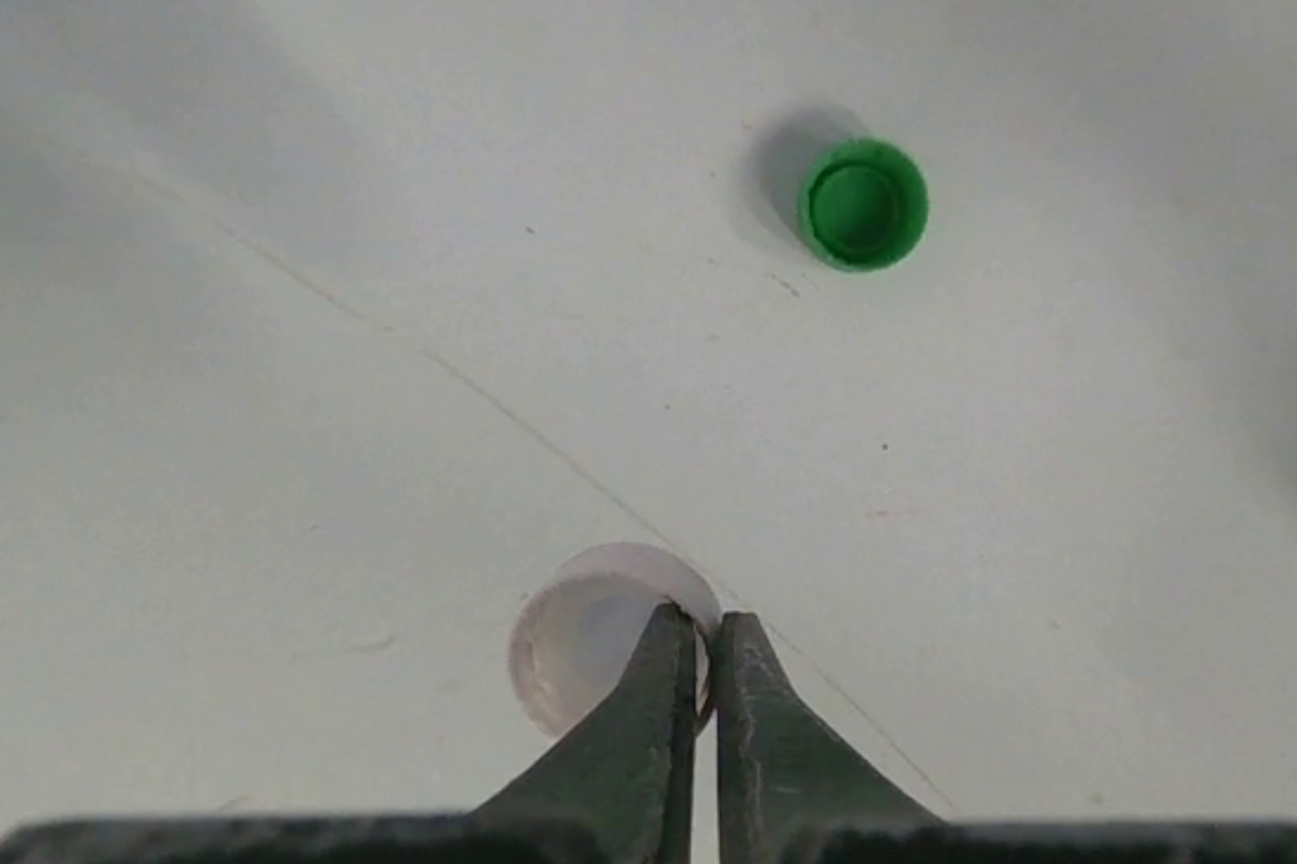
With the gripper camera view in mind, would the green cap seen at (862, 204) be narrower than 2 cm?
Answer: no
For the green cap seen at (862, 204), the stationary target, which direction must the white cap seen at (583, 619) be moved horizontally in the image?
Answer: right
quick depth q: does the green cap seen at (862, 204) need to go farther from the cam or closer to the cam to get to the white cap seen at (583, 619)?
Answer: closer
